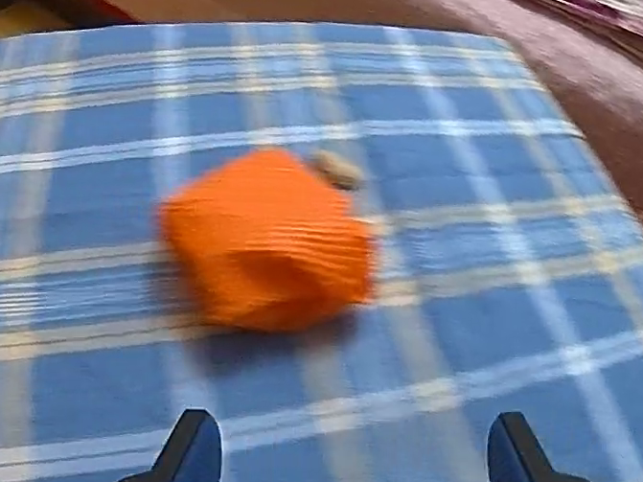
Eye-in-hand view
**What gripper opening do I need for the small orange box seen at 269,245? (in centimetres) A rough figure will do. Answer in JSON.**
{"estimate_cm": 7}

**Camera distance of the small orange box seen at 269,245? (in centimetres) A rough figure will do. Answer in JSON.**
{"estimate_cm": 20}

